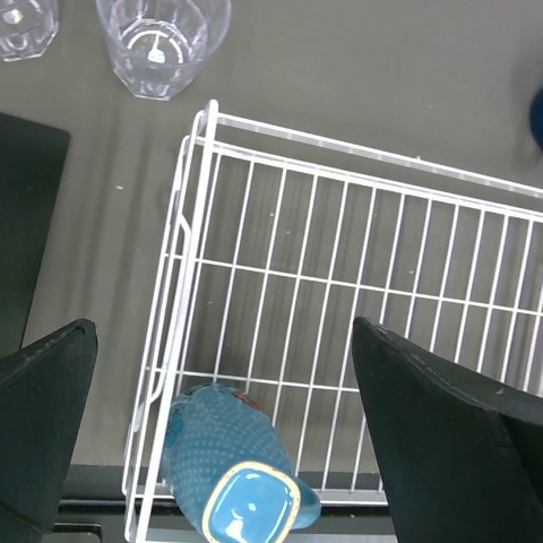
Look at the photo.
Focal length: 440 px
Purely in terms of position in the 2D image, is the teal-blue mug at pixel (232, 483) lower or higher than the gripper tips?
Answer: lower
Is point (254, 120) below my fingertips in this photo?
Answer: no
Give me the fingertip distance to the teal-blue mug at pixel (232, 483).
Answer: 4.7 in
